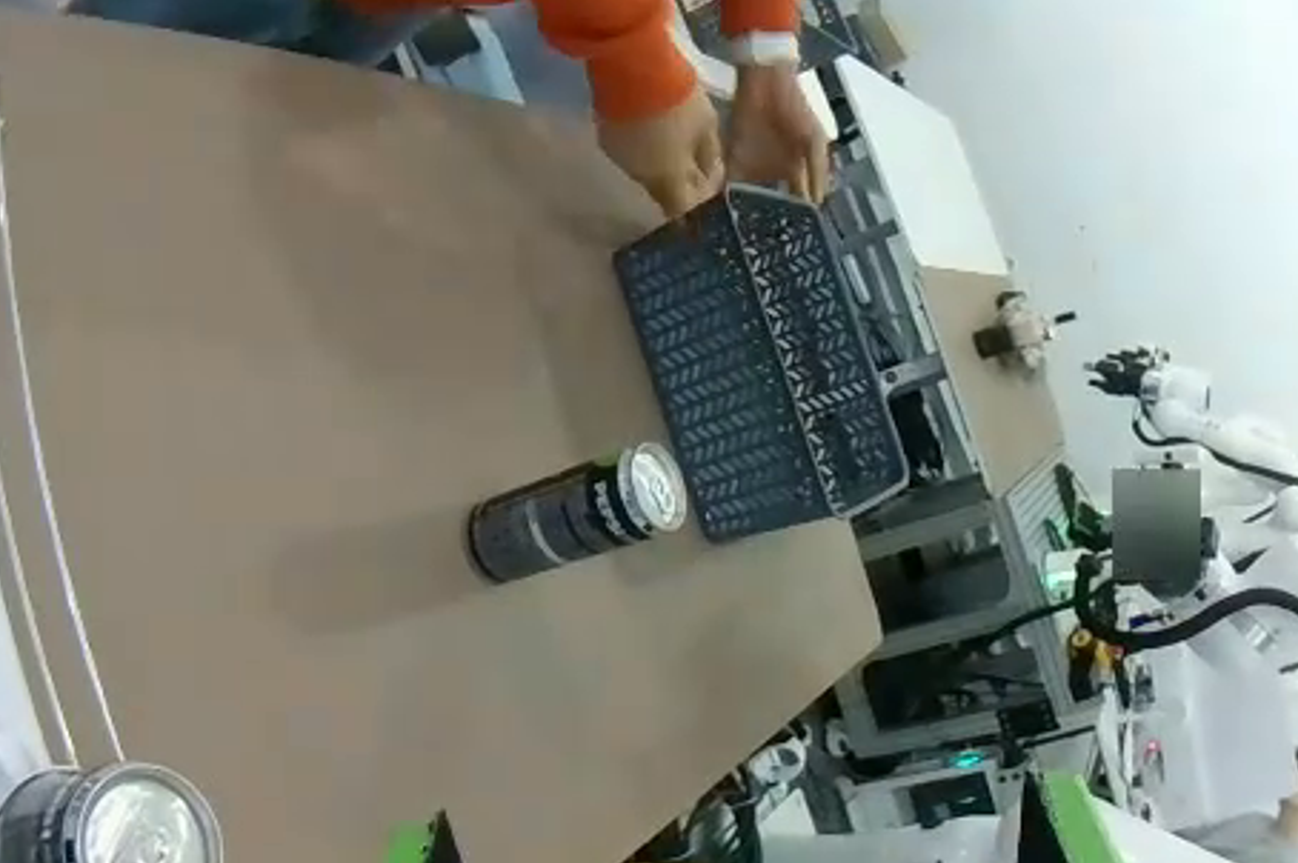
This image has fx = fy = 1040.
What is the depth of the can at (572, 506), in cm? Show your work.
Real size ~ 5.1 cm
Endpoints: (561, 474), (589, 555)
Size in the image = sqrt((589 - 561)**2 + (555 - 474)**2) = 86 px
Depth = focal length * real size / size in the image = 1040 * 5.1 / 86 = 61.7 cm
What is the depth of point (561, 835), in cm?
65.7
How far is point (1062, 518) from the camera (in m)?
3.045
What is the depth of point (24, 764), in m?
0.370
